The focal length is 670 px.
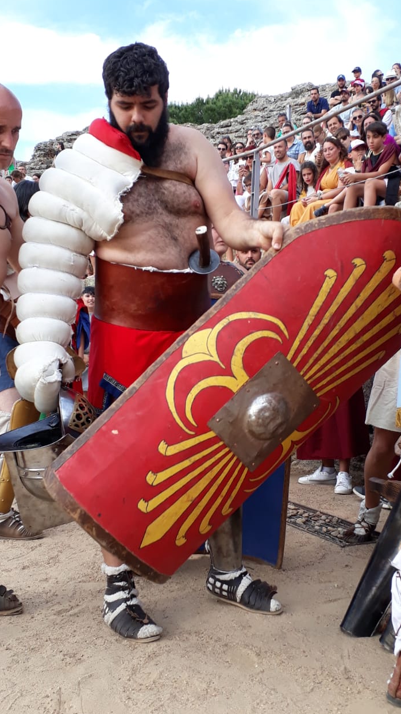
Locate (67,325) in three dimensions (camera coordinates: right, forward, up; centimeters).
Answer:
(-45, 227, 11)

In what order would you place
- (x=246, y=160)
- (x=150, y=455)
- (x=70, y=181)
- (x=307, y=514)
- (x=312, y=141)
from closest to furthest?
(x=150, y=455) < (x=70, y=181) < (x=307, y=514) < (x=312, y=141) < (x=246, y=160)

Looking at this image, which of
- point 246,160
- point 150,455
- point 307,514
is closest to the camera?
point 150,455

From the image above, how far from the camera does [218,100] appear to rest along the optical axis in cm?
3620

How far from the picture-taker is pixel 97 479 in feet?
6.08

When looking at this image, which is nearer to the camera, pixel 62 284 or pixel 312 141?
pixel 62 284

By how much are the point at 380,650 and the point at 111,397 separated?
123 centimetres

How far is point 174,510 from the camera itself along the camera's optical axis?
1.94m

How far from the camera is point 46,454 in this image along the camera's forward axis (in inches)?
85.2

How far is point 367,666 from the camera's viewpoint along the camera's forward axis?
1.97 m

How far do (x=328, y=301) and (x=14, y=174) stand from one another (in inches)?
566

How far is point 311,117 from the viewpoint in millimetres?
11466

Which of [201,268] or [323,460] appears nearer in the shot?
[201,268]

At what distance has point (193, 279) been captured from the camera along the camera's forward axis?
238 cm

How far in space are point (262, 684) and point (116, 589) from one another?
0.63 m

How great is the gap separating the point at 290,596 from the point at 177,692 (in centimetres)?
72

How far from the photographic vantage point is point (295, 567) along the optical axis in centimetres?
280

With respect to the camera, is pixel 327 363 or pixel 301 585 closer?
pixel 327 363

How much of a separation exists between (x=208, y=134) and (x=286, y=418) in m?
23.8

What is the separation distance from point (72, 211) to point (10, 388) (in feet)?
6.66

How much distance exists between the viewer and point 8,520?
141 inches

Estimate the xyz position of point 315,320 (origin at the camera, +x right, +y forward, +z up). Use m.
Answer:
(0.34, 1.98, 0.11)

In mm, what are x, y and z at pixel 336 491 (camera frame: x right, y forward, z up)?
(795, 3866, -783)
